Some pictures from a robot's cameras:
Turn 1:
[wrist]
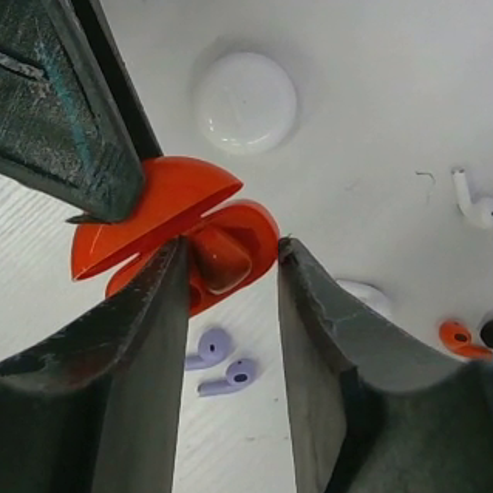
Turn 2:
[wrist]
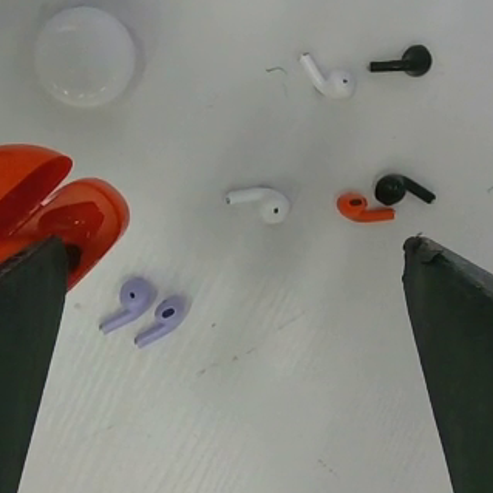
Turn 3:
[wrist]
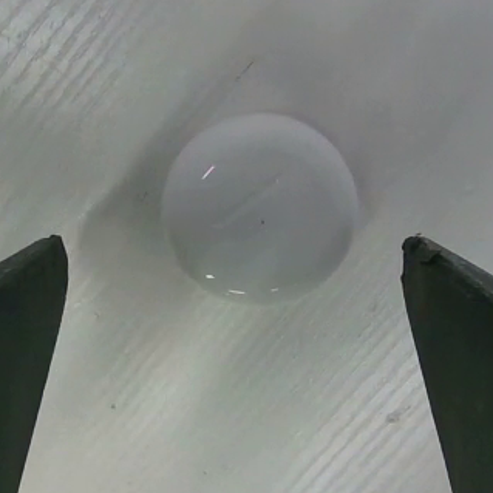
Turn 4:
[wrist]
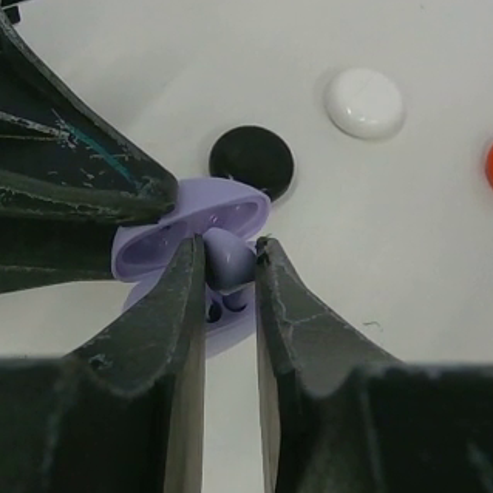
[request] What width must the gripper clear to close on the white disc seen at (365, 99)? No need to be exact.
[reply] 5 centimetres
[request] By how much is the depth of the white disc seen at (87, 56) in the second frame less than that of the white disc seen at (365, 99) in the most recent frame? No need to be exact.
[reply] 8 centimetres
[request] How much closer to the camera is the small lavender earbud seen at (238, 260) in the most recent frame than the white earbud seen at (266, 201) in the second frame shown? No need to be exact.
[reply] 17 centimetres
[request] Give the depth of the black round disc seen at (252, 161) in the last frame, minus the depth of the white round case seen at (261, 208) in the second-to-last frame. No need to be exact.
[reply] 18 centimetres
